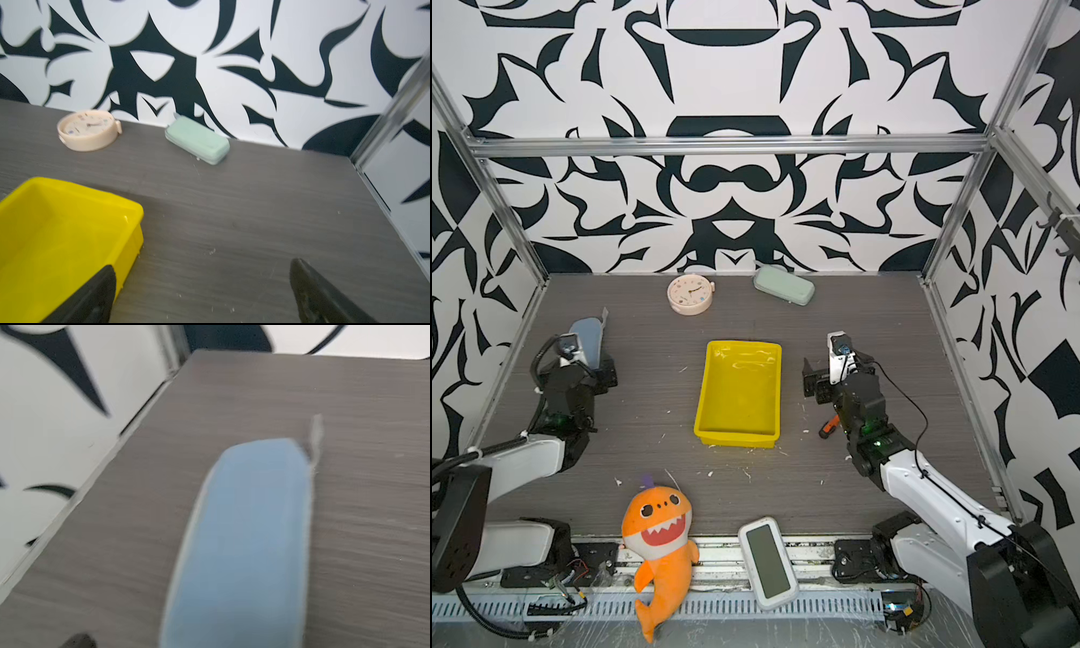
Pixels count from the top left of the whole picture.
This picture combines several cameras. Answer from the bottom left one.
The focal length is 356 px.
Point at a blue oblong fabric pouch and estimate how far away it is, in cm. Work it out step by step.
Position in the image: (237, 545)
Edge pixels: (176, 558), (308, 574)
Apparent size = sqrt((308 - 176)^2 + (574 - 558)^2) = 133 px
True size ≈ 8.2 cm
Depth = focal length * true size / apparent size = 356 * 8.2 / 133 = 21.9 cm
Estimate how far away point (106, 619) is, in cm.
23.7
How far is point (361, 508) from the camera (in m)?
0.28
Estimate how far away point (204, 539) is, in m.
0.23
